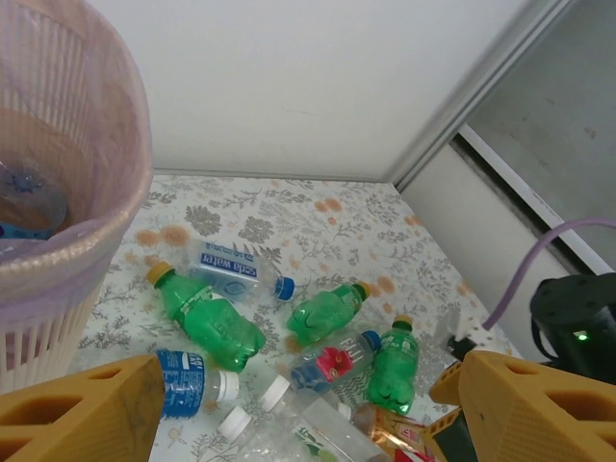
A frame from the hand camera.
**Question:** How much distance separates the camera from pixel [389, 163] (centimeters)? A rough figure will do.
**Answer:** Maybe 103 cm.

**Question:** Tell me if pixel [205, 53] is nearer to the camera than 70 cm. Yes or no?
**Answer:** yes

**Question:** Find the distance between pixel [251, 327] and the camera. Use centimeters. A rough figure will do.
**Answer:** I'd estimate 45 cm.

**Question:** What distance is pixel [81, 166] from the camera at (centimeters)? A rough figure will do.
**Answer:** It's about 30 cm away.

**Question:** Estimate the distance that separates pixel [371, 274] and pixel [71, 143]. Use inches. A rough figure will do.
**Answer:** The distance is about 21 in.

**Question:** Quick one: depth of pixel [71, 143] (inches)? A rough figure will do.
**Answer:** Somewhere near 12 in.

